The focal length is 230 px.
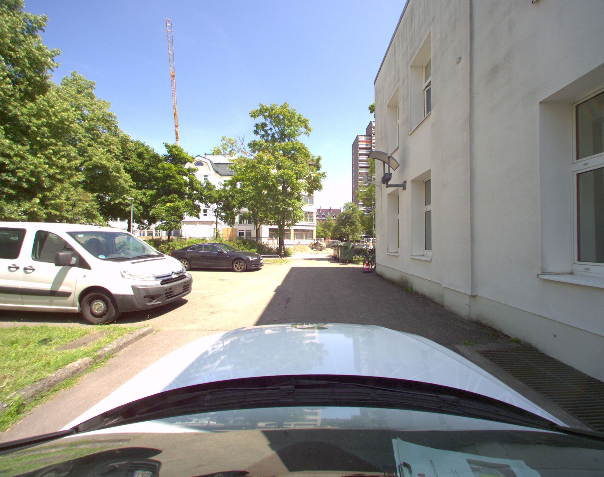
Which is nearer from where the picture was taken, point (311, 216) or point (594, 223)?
point (594, 223)

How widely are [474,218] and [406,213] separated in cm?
287

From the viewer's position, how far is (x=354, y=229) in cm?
6173

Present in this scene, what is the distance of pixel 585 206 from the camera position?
309cm

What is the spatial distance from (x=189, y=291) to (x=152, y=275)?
1.06m

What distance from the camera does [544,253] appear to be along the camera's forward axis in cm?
305

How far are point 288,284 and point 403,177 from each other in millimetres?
5139

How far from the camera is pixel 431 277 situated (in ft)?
18.4

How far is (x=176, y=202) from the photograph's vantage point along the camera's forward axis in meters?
18.9

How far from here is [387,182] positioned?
7.28 m

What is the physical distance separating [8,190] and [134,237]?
8583 millimetres

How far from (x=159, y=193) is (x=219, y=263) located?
45.3 ft

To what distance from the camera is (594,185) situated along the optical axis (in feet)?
9.82

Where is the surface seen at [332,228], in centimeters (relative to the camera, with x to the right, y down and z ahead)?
(743, -252, 6314)

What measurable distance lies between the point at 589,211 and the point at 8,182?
17.1 metres

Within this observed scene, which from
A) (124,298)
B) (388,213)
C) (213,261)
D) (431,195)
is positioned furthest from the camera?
(213,261)

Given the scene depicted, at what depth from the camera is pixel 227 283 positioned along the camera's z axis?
7.90 metres

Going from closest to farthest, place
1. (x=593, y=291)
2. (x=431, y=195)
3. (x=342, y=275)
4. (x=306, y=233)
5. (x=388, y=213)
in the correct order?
(x=593, y=291) < (x=431, y=195) < (x=388, y=213) < (x=342, y=275) < (x=306, y=233)

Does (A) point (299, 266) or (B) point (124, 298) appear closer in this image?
(B) point (124, 298)

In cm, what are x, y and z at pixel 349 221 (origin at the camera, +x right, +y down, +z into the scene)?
(1238, -431, 6401)

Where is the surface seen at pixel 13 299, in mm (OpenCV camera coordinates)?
(-5507, 1154, 4255)

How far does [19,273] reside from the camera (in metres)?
4.24

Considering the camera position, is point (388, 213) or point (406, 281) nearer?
point (406, 281)
